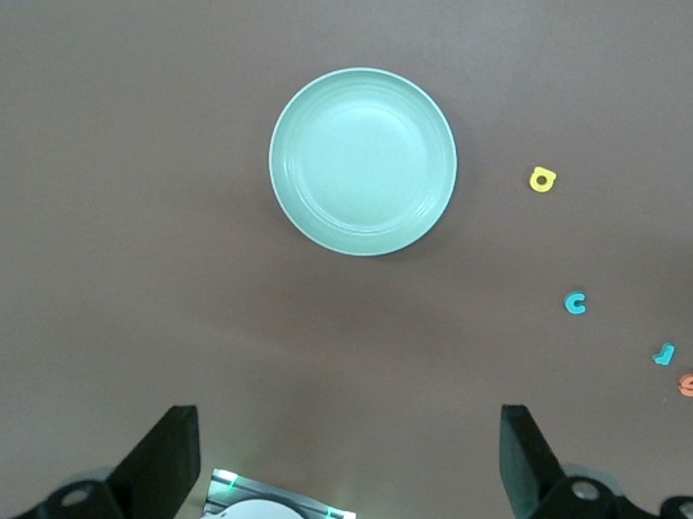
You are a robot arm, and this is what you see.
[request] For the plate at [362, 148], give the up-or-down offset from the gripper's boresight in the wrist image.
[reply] 10.9 cm up
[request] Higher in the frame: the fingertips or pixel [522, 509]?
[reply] the fingertips
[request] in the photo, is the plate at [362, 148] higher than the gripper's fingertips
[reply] yes
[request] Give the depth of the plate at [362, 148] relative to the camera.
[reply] roughly 55.0 cm
